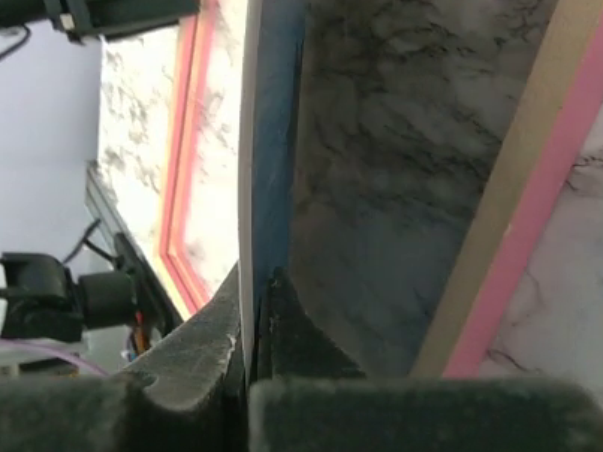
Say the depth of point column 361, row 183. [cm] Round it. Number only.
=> 30
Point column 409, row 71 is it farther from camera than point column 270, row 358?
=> yes
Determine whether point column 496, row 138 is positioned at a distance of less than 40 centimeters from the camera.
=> yes
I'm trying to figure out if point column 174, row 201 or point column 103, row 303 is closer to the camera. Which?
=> point column 174, row 201
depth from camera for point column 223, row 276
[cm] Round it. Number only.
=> 46
